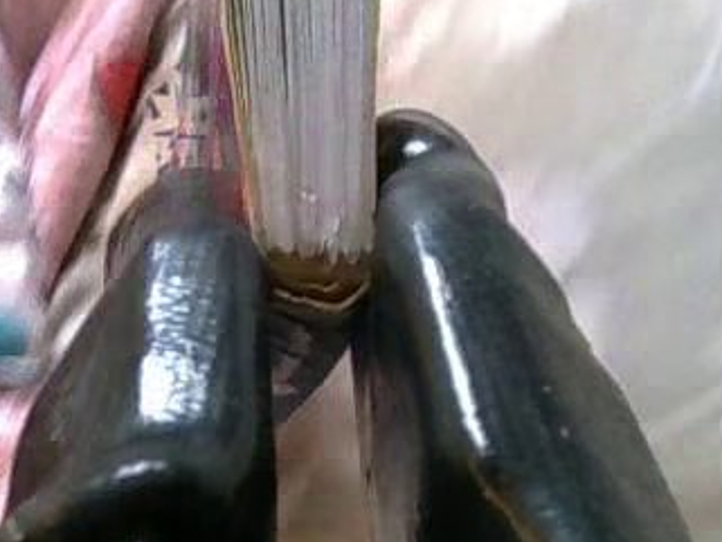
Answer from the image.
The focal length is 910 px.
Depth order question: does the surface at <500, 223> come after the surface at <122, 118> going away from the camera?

no

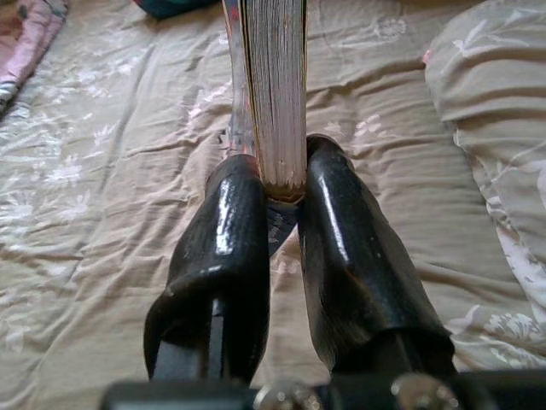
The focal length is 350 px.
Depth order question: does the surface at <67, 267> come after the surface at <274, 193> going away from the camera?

yes

